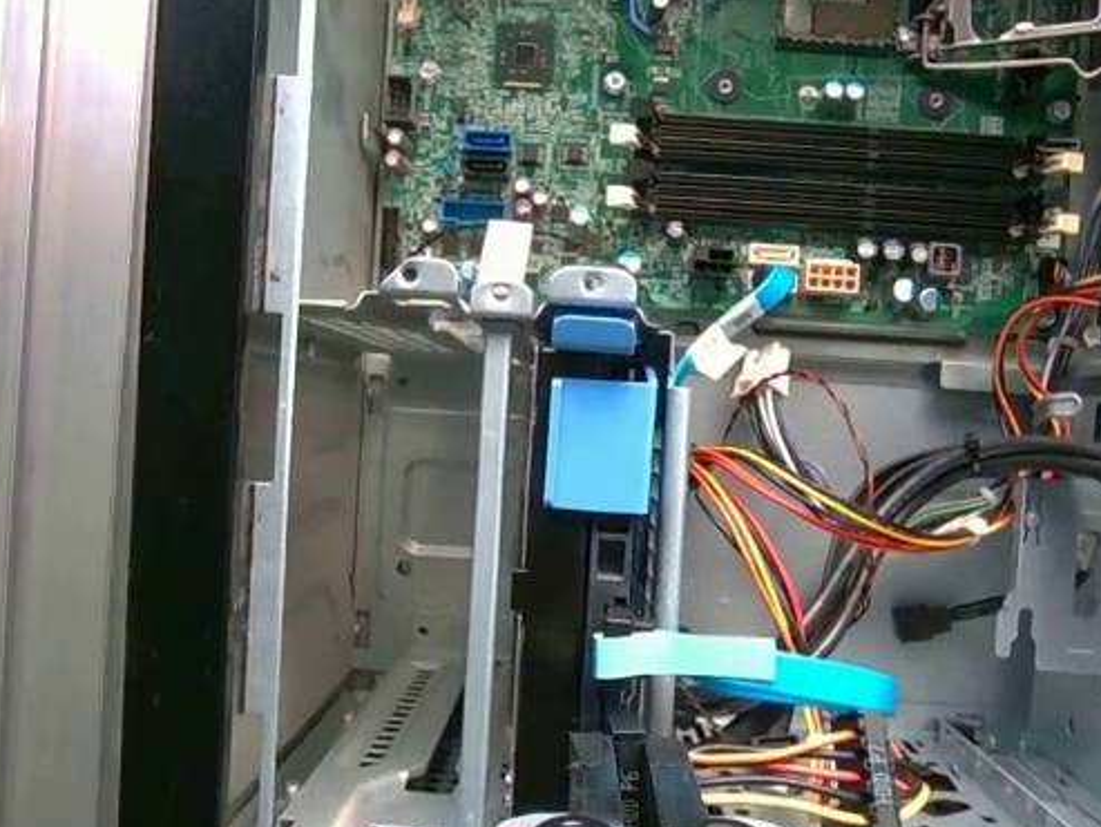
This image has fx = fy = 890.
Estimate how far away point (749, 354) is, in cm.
31.6
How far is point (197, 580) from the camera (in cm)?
16.0
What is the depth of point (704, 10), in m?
0.311
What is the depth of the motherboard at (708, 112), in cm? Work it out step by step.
Real span ≈ 24.3 cm
Edges: (385, 112), (1075, 112)
Apparent span = 1075 - 385 = 690 px
Distance = focal length · real span / apparent span = 890 · 24.3 / 690 = 31.3 cm
